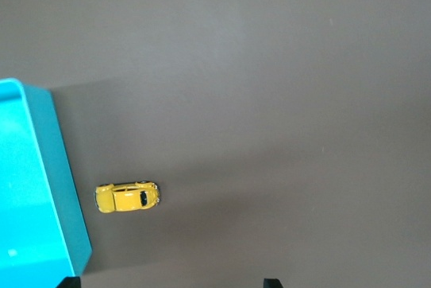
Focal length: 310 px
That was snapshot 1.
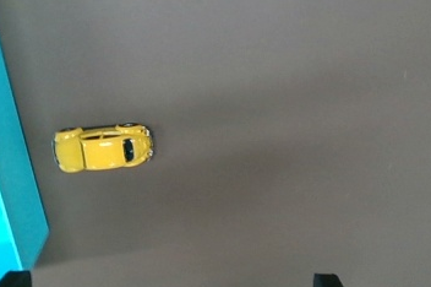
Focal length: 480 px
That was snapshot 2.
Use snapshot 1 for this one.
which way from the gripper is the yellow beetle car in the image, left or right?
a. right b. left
b

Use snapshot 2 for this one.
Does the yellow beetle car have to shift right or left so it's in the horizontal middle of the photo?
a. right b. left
a

